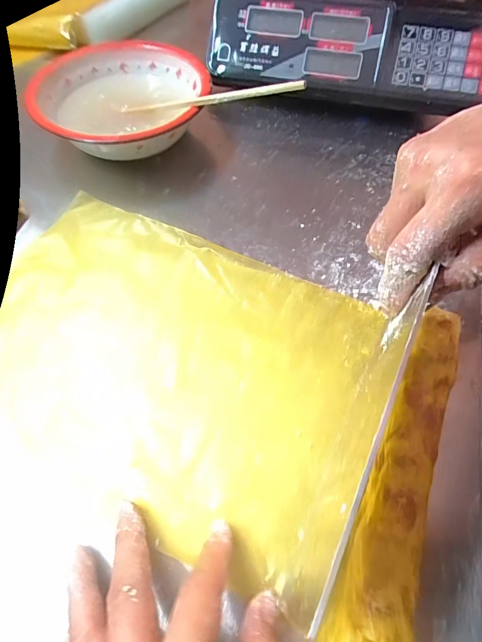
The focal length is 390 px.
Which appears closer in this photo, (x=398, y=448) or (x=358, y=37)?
(x=398, y=448)

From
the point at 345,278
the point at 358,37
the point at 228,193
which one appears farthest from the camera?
the point at 358,37

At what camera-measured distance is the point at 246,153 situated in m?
0.397

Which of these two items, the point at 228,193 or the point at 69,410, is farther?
the point at 228,193

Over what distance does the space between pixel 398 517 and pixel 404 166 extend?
18.4cm

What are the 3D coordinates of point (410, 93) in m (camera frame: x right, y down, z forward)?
(0.177, -0.238, 0.401)

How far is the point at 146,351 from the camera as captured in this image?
0.273 m

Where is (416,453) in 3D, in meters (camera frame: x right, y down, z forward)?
(0.099, 0.075, 0.217)

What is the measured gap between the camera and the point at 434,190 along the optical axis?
177mm

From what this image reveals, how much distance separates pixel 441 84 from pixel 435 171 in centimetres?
30.9

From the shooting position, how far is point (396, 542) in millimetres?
197

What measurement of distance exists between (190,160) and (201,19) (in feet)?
1.309

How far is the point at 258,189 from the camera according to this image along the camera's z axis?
0.367m

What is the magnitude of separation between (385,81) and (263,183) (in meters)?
0.176

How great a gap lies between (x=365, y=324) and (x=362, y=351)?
25 mm

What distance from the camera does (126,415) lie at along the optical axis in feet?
0.825

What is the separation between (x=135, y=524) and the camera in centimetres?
20.8

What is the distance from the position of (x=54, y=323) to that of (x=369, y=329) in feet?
0.785

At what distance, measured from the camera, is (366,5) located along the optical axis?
1.293 ft

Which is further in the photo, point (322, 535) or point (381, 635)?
point (322, 535)

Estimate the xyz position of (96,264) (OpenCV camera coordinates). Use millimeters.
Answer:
(-120, -47, 320)

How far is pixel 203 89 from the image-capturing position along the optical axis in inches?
14.78

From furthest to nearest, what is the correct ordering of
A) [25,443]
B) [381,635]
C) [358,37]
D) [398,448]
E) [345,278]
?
[358,37]
[345,278]
[25,443]
[398,448]
[381,635]
